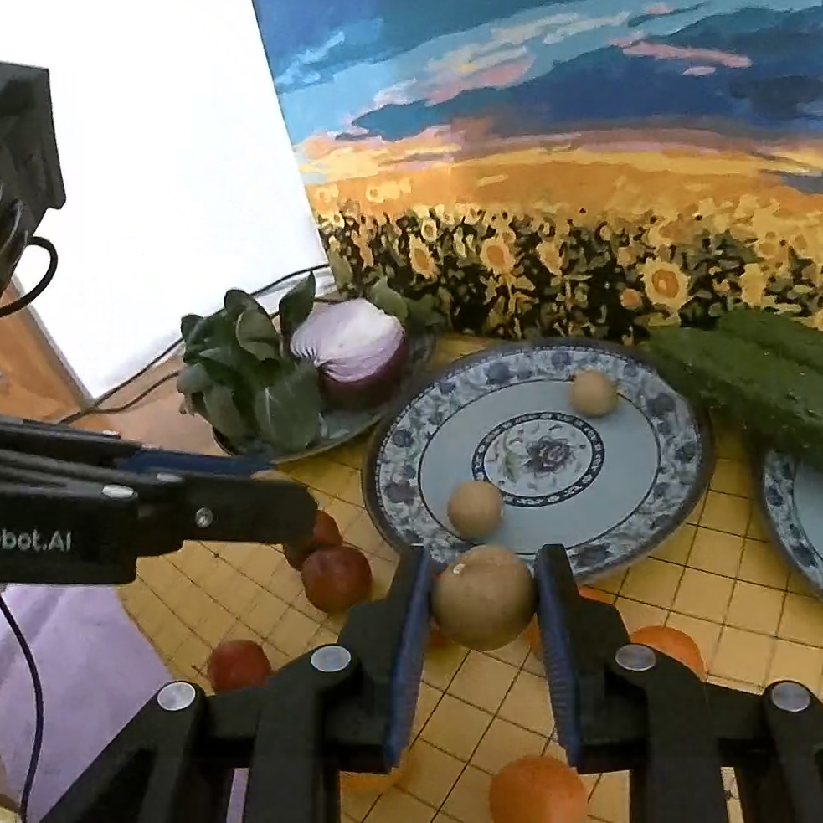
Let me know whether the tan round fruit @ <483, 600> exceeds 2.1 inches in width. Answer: nope
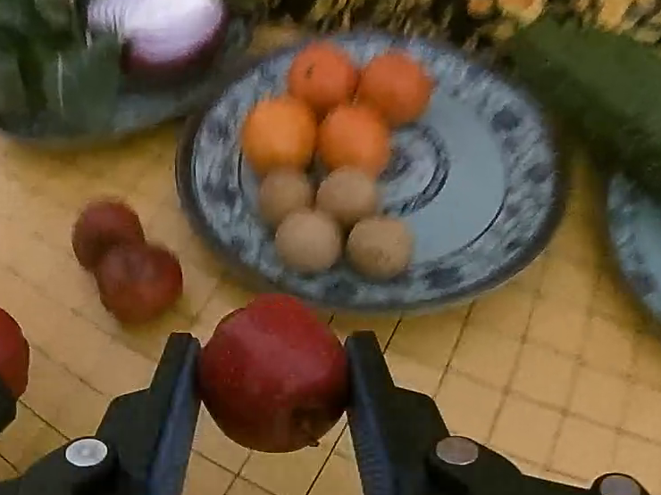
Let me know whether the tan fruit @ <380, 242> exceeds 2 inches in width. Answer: nope
